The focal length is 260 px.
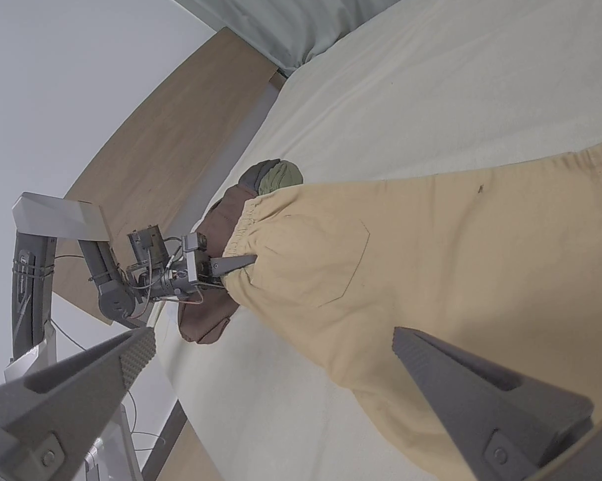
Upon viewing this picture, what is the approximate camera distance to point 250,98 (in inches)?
45.21

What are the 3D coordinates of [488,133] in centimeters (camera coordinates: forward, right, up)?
(25.8, 23.0, 12.0)

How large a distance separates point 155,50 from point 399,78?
1142mm

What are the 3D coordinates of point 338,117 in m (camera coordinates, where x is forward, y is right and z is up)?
(0.573, 0.095, 0.292)

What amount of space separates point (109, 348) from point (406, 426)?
0.652ft

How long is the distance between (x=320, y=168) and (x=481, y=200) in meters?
0.340

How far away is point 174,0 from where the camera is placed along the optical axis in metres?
0.913

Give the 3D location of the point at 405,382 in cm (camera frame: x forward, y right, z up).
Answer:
(19.0, 8.4, -11.4)

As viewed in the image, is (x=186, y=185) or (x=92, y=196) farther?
(x=186, y=185)

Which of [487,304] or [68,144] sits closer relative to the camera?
[487,304]

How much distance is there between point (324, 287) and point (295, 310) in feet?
0.147

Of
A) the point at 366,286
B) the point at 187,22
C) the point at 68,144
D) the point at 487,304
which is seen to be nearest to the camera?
the point at 487,304

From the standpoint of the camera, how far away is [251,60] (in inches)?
45.59

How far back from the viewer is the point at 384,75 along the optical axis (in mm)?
513

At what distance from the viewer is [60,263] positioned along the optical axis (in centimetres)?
67.3

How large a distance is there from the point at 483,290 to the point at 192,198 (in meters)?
1.017

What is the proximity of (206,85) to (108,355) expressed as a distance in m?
1.275

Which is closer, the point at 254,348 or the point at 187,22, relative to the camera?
the point at 254,348

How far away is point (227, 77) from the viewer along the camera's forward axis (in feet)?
3.528

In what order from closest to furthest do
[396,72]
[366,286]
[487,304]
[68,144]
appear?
[487,304] → [366,286] → [396,72] → [68,144]

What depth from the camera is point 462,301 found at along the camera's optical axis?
0.184m

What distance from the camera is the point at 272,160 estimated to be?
25.42 inches

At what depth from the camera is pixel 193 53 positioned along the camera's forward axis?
0.972 metres
